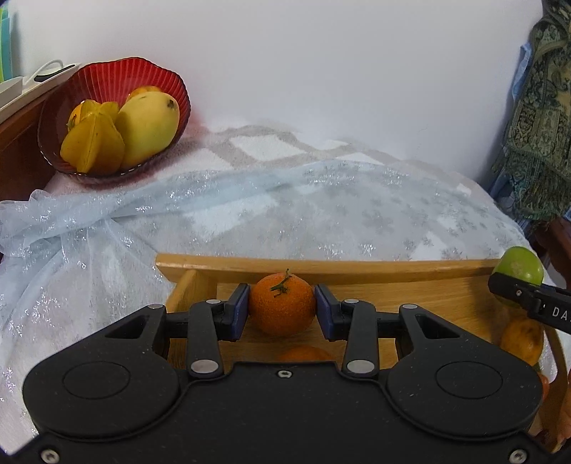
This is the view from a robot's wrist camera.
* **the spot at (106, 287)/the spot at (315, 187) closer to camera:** The spot at (106, 287).
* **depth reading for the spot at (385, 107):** 447 millimetres.
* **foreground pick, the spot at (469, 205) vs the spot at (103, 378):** The spot at (103, 378).
